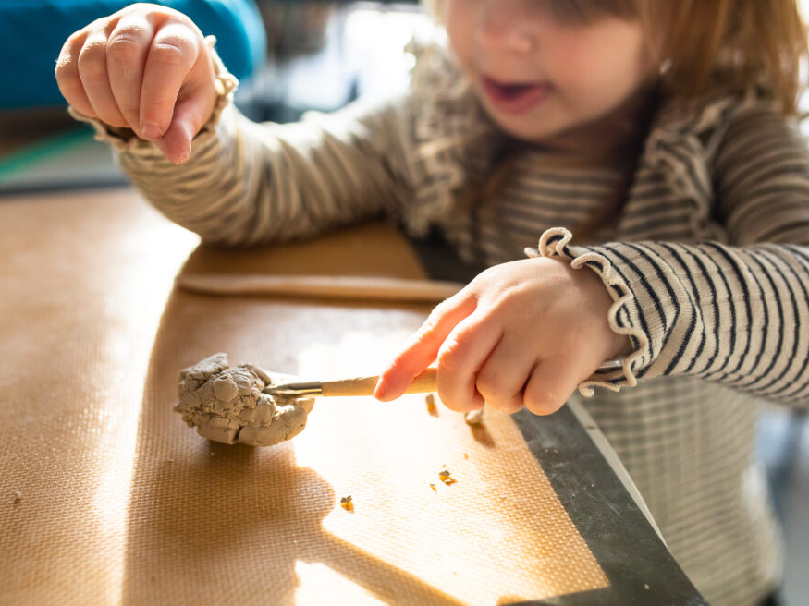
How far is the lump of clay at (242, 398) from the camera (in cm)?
36.3
